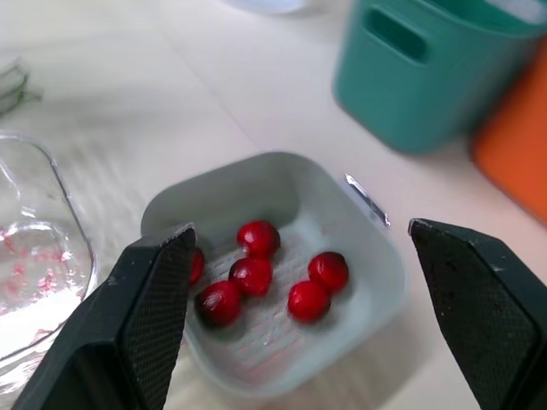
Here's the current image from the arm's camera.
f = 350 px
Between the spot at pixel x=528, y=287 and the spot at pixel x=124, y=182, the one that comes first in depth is the spot at pixel x=528, y=287.
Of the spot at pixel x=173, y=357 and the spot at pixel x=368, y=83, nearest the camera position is the spot at pixel x=173, y=357.
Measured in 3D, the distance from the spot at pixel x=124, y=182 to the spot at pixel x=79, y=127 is 8.4 cm.
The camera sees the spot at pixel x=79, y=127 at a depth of 32.8 cm.
